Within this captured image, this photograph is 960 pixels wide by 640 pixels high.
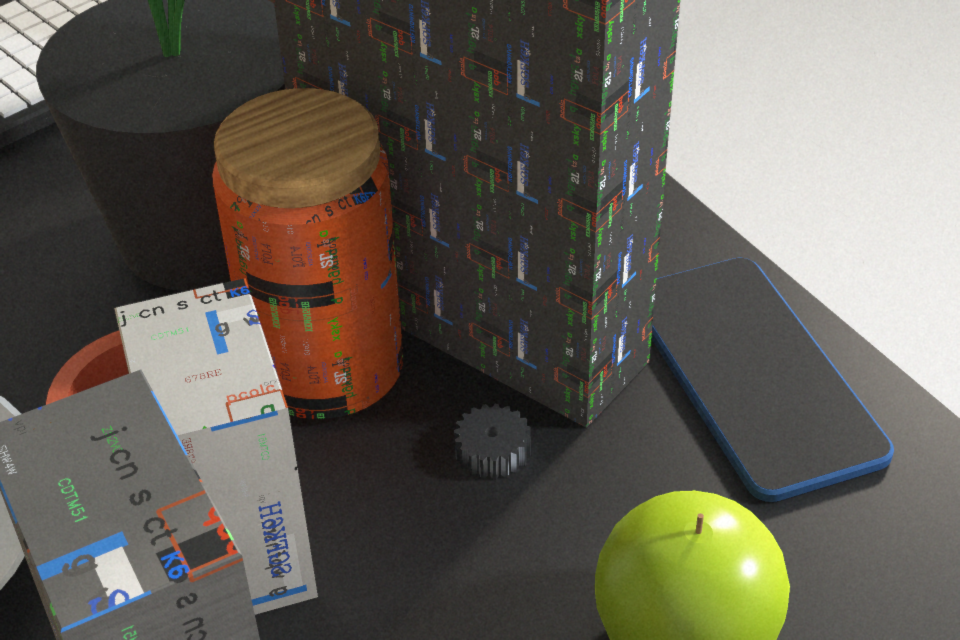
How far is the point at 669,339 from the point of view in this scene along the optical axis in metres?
0.767

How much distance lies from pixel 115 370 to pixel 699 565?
332 mm

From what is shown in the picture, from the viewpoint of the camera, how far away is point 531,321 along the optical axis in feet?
2.335

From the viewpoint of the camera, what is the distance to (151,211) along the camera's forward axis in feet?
2.497

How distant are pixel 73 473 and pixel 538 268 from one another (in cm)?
26.2

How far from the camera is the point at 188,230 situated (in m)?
0.772

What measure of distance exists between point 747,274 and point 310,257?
10.32 inches

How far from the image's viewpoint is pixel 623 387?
75.2 cm

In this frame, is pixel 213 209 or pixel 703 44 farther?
pixel 703 44

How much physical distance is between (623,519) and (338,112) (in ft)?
0.735

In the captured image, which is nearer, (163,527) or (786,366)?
(163,527)

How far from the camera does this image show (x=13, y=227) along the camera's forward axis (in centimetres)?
85.5

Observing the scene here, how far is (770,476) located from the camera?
2.294 feet

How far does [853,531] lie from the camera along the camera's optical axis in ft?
2.247

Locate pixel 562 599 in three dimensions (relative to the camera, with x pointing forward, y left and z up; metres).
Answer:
(0.661, -0.037, -0.125)

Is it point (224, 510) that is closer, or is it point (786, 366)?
point (224, 510)

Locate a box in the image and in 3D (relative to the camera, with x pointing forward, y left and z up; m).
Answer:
(229, 425), at (0.573, 0.097, -0.041)

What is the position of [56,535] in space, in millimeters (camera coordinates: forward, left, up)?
(476, 136, -69)

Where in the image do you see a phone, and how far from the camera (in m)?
(763,382), 0.743 m
